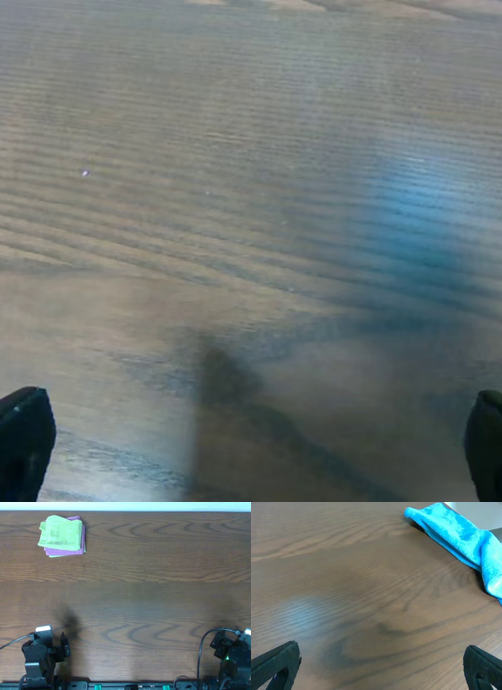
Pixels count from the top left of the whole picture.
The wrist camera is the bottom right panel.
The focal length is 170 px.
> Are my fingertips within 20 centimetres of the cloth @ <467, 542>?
nope
